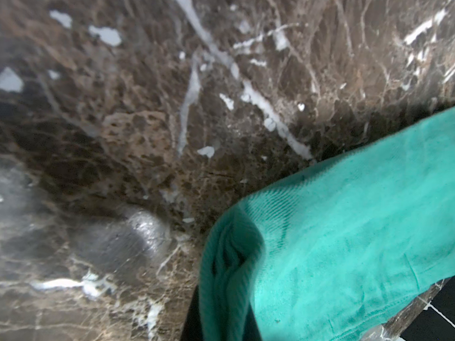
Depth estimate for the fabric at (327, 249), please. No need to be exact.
17 centimeters
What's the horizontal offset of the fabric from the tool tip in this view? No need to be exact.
Right by 8 centimeters
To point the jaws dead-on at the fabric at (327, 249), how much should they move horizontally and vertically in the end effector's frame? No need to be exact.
Right by 8 centimeters, down by 4 centimeters
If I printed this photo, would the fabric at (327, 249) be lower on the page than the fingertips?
No
